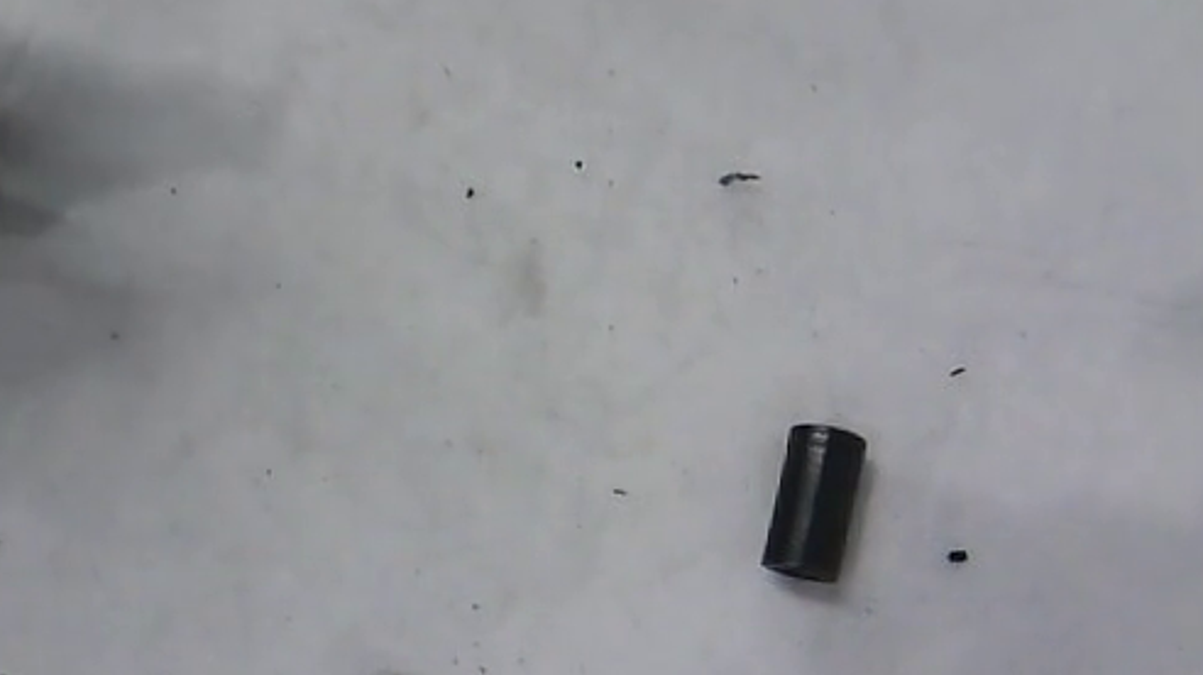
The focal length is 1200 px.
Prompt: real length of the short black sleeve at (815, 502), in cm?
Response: I'd put the short black sleeve at (815, 502) at 3.6cm.

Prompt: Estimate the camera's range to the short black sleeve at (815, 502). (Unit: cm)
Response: 27.6cm from the camera.

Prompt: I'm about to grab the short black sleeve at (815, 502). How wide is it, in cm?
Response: Something like 1.8cm.

